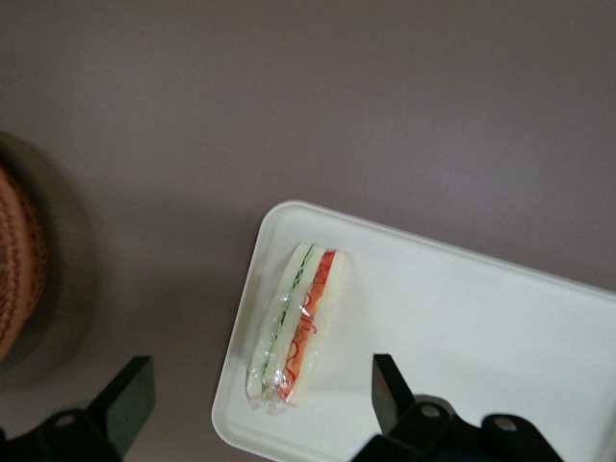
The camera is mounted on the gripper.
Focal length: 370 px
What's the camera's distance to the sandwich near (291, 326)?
Roughly 12.2 in.
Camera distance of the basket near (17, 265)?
Looks like 13.4 in.
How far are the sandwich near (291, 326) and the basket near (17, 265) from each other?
10.2 in
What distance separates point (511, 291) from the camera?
Roughly 13.8 in from the viewpoint.
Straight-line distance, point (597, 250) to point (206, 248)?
The distance is about 14.6 in.
